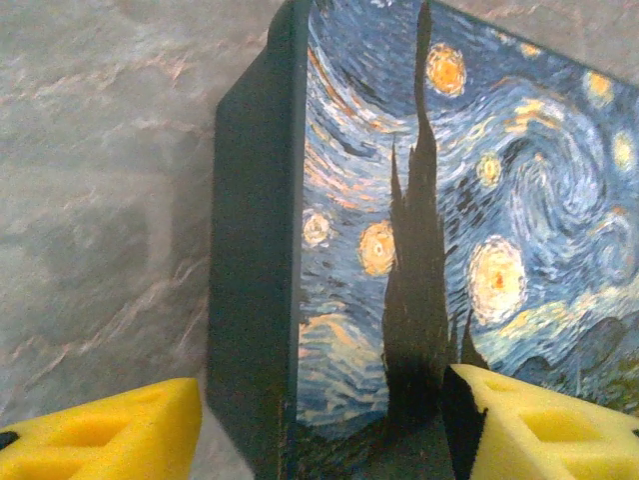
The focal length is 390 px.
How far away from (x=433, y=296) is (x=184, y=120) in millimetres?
102

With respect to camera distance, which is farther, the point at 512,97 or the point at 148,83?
the point at 148,83

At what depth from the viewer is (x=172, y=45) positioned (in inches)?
5.31

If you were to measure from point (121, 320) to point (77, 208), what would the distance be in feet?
0.125

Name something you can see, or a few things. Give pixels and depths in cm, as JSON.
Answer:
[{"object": "lid", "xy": [480, 201], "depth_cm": 9.9}]

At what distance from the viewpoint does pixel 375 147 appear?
0.084 meters

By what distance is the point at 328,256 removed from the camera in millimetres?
78

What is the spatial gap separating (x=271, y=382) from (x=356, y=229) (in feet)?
0.121

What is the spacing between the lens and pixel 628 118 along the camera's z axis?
0.435 ft

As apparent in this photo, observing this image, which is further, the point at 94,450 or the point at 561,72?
the point at 561,72

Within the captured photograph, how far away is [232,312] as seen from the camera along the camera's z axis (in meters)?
0.113

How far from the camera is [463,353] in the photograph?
0.096 metres

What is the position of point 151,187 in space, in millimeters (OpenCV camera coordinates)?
(-55, -18, 132)

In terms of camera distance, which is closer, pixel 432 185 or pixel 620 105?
pixel 432 185

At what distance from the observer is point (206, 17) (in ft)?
0.461

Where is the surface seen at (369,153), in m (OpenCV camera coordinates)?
(0.012, -0.018, 0.083)

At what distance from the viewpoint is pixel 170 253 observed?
13.5 cm

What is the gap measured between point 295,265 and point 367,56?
0.154ft
